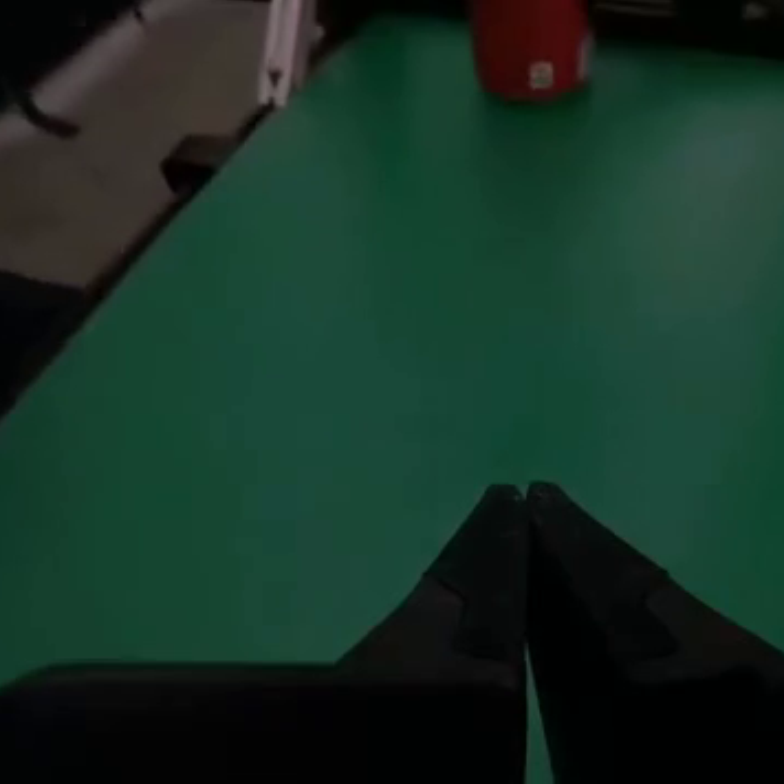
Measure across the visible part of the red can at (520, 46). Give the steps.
Physical size ≈ 6.2 cm
Edge pixels: (474, 46), (591, 46)
Size in pixels = 591 - 474 = 117 px
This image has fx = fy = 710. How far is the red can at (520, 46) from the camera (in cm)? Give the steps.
Depth = focal length · physical size / size in pixels = 710 · 6.2 / 117 = 37.6 cm
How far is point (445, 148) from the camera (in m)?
0.374
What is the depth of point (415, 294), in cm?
31.8
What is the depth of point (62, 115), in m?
2.006
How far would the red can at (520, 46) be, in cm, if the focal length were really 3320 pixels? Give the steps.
Depth = focal length · physical size / size in pixels = 3320 · 6.2 / 117 = 175.9 cm
